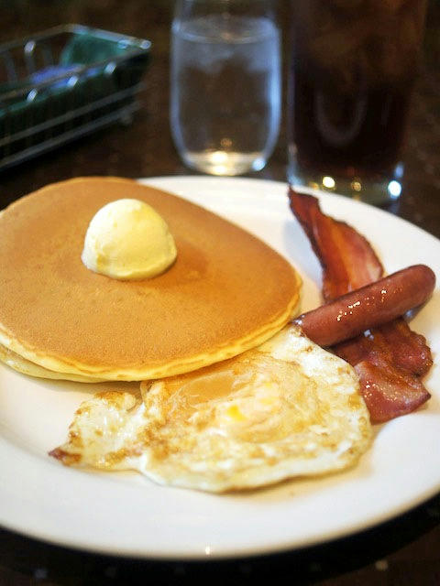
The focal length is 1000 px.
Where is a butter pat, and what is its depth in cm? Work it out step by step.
Location: (128, 241)
Edge pixels: (85, 237), (175, 245)
Size in the image = sqrt((175 - 85)^2 + (245 - 237)^2) = 90 px
Physical size: about 4.2 cm
Depth = focal length * physical size / size in the image = 1000 * 4.2 / 90 = 46.7 cm
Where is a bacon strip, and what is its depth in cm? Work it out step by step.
Location: (379, 345)
Edge pixels: (291, 188), (410, 411)
Size in the image = sqrt((410 - 291)^2 + (411 - 188)^2) = 253 px
Physical size: about 11.4 cm
Depth = focal length * physical size / size in the image = 1000 * 11.4 / 253 = 45.1 cm
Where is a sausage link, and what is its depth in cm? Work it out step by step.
Location: (368, 305)
Edge pixels: (304, 332), (434, 276)
Size in the image = sqrt((434 - 304)^2 + (332 - 276)^2) = 142 px
Physical size: about 6.3 cm
Depth = focal length * physical size / size in the image = 1000 * 6.3 / 142 = 44.4 cm
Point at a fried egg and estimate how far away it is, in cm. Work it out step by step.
Location: (229, 422)
Edge pixels: (50, 452), (361, 403)
Size in the image = sqrt((361 - 50)^2 + (452 - 403)^2) = 315 px
Physical size: about 12.4 cm
Depth = focal length * physical size / size in the image = 1000 * 12.4 / 315 = 39.4 cm
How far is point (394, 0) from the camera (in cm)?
51.9
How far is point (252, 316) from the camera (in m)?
0.449
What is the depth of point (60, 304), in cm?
44.6
